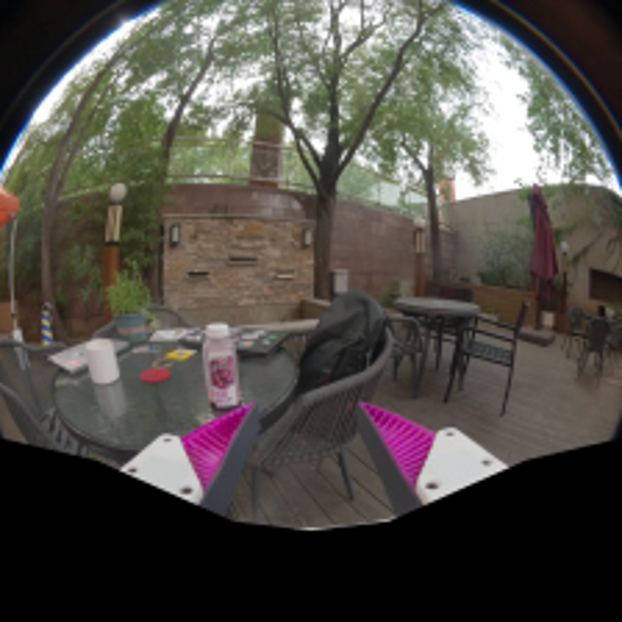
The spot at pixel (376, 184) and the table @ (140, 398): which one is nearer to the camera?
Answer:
Checking the spot at pixel (376, 184) against the table @ (140, 398), the one with less depth is the table @ (140, 398).
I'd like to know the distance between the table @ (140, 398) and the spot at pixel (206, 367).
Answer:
The Euclidean distance from the table @ (140, 398) to the spot at pixel (206, 367) measures 0.20 m.
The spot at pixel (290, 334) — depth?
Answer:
The image puts the spot at pixel (290, 334) at a depth of 0.84 m.
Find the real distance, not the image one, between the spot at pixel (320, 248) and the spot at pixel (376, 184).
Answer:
Measured in 3D, the distance from the spot at pixel (320, 248) to the spot at pixel (376, 184) is 2.00 m.
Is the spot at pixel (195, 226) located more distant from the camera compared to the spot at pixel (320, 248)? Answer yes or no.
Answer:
No
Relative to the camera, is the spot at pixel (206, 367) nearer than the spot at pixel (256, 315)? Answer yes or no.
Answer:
Yes
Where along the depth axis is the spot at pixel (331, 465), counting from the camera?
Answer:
The image puts the spot at pixel (331, 465) at a depth of 1.09 m.
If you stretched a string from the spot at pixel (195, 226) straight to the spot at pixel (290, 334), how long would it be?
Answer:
The distance separating the spot at pixel (195, 226) and the spot at pixel (290, 334) is roughly 3.09 m.
